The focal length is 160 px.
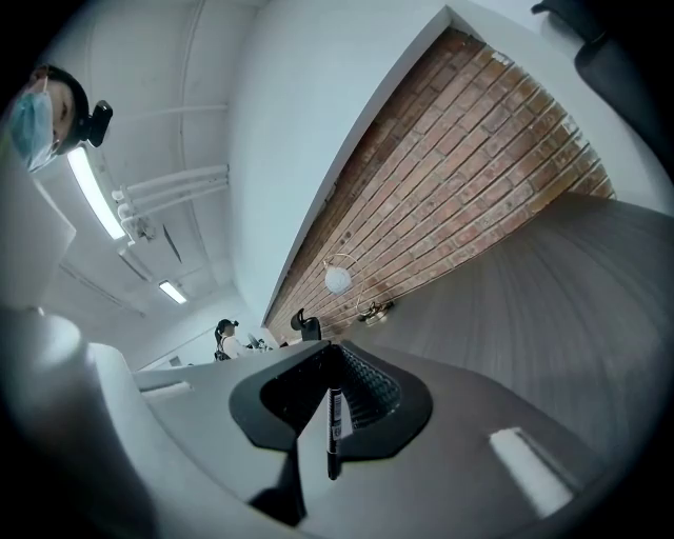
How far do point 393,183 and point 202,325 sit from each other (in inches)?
207.00

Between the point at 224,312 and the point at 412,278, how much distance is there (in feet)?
16.194

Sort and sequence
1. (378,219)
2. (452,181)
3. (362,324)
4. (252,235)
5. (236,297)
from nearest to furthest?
(452,181)
(378,219)
(362,324)
(252,235)
(236,297)

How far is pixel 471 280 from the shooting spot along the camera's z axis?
39.5 centimetres

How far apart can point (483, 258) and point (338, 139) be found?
69.3 centimetres

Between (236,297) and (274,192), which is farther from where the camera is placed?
(236,297)

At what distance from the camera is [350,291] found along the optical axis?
1.064 metres

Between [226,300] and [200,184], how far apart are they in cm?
375.9

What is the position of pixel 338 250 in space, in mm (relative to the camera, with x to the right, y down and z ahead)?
(2, -95, 983)

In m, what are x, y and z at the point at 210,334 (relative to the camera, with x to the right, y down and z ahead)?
(-3.484, 1.882, 3.417)

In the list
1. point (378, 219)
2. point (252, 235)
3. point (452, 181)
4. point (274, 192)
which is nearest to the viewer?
point (452, 181)

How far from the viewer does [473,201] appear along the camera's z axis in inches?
16.92

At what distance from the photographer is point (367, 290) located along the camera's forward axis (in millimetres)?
951

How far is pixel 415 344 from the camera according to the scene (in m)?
0.350

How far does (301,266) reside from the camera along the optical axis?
4.508ft

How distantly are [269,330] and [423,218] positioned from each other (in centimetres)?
469.4

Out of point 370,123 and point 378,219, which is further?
point 378,219

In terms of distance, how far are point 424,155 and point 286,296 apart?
1929 millimetres

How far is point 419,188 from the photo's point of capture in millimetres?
542

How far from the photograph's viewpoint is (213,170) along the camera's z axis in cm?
128.8

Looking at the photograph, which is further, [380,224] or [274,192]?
[274,192]

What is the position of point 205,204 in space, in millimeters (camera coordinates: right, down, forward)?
(-1954, -894, 1855)

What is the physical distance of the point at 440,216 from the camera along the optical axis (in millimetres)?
530
